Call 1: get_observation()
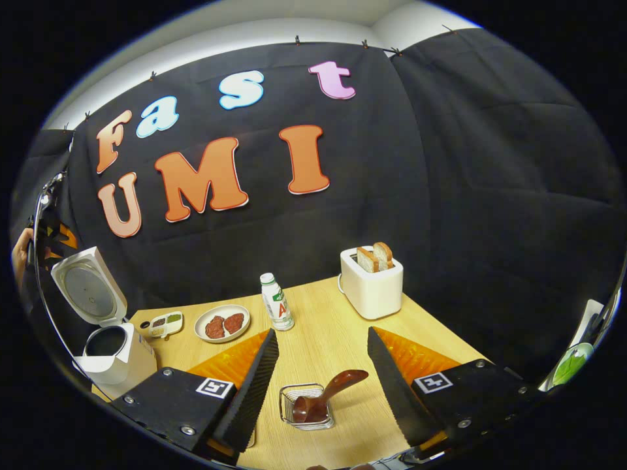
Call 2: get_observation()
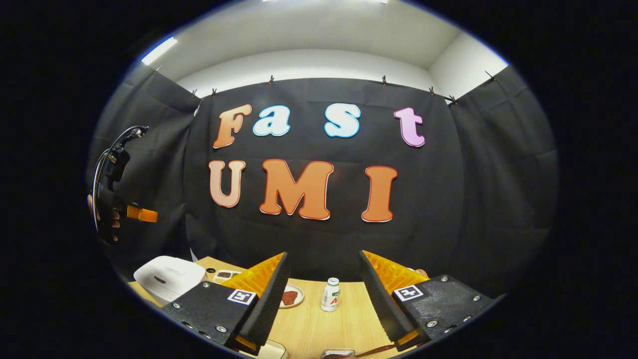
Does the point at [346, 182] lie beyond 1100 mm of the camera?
No
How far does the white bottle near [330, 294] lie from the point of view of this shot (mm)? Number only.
404
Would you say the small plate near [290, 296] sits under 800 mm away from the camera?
Yes
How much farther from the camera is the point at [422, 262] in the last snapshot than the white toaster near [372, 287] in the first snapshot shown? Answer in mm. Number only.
191
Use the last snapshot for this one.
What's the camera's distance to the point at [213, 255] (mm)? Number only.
816
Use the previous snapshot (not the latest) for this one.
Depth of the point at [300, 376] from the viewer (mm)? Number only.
362
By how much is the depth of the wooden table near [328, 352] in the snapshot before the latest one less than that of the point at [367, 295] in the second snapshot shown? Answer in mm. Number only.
82
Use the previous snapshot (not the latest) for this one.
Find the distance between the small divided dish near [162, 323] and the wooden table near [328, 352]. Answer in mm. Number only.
666
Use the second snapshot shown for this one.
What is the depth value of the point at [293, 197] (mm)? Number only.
776
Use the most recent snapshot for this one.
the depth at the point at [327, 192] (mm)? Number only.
769
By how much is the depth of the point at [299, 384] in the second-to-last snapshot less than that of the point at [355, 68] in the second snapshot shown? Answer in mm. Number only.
604
